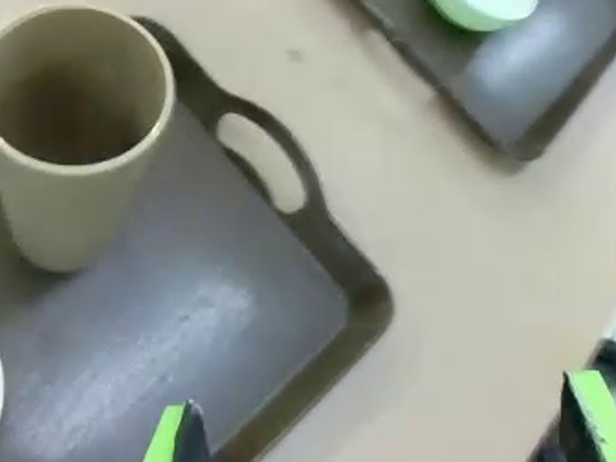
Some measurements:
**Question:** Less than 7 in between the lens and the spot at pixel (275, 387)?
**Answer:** No.

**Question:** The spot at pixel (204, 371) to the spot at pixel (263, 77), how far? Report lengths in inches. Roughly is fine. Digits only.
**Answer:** 9

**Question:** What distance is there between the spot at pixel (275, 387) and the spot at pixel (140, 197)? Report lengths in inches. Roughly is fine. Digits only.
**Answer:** 6

